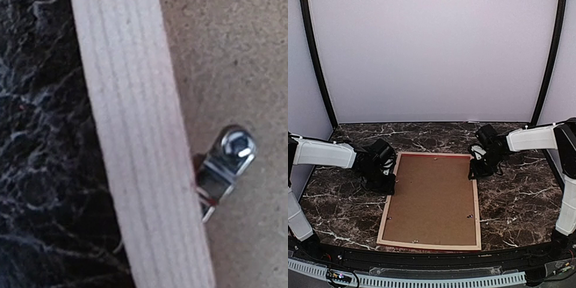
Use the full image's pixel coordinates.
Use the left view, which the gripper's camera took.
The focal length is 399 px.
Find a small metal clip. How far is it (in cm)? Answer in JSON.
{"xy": [228, 160], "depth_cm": 8.6}
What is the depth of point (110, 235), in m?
0.09
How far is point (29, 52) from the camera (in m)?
0.08
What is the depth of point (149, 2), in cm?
6.9
